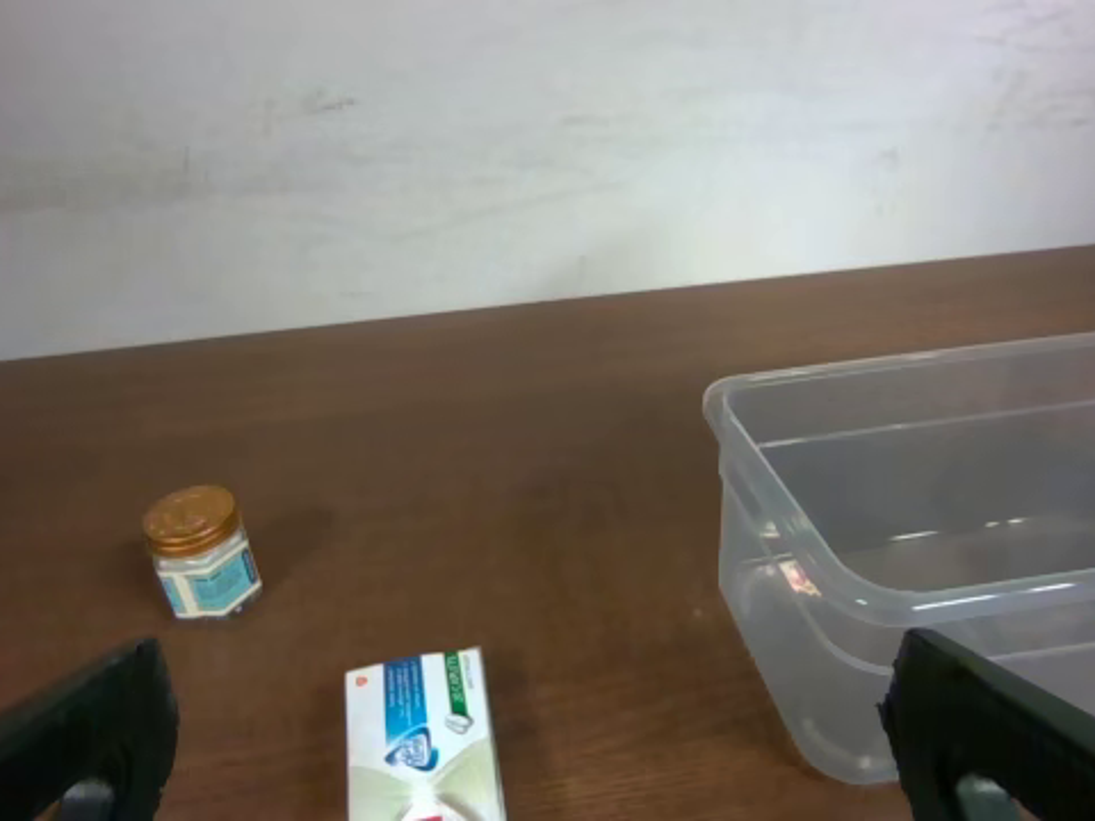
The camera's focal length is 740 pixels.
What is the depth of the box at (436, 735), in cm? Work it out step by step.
Physical span ≈ 4.8 cm
Endpoints: (347, 739), (490, 734)
Apparent span = sqrt((490 - 347)^2 + (739 - 734)^2) = 143 px
Depth = focal length * physical span / apparent span = 740 * 4.8 / 143 = 24.8 cm
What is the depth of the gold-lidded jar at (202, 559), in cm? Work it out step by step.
Physical span ≈ 5.7 cm
Endpoints: (182, 491), (220, 616)
Apparent span = sqrt((220 - 182)^2 + (616 - 491)^2) = 131 px
Depth = focal length * physical span / apparent span = 740 * 5.7 / 131 = 32.2 cm
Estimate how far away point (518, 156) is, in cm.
56.0
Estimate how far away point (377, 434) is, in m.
0.461
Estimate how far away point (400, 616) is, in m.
0.331
